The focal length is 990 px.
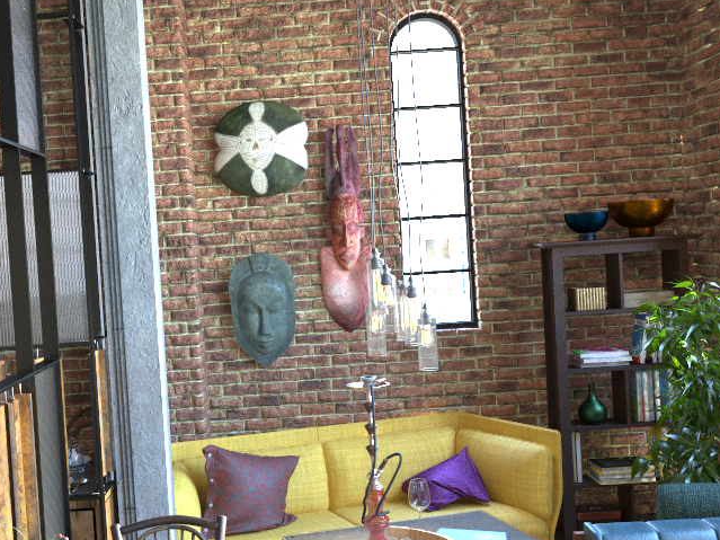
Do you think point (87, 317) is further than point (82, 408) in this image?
No

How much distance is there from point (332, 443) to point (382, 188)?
4.66 feet

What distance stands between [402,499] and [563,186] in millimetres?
1925

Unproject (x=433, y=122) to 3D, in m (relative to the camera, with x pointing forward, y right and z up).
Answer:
(5.69, 0.40, 0.83)

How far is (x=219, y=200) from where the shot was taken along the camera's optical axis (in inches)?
216

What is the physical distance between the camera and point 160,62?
16.7 feet

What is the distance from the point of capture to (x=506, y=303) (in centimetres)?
562

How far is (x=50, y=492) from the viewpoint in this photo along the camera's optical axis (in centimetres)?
298

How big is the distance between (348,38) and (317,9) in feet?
0.78

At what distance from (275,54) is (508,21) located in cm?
129

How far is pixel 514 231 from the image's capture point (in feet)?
18.4

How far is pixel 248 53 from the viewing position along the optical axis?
548 centimetres

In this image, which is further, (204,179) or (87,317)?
(204,179)

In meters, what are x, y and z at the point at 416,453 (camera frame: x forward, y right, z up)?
(5.32, 0.29, -0.97)

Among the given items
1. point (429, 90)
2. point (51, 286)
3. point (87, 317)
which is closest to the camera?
point (51, 286)

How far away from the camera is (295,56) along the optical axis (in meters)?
5.49

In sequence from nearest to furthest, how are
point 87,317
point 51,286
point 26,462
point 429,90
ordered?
point 26,462 < point 51,286 < point 87,317 < point 429,90

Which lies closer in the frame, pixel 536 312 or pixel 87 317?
pixel 87 317

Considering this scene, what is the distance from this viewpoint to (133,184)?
3.95 metres

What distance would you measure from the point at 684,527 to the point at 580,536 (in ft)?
0.99

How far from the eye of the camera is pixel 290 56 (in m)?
5.49

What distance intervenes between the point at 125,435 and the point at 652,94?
346 centimetres

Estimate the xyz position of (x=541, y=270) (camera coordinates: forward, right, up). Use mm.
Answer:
(5633, 990, 0)
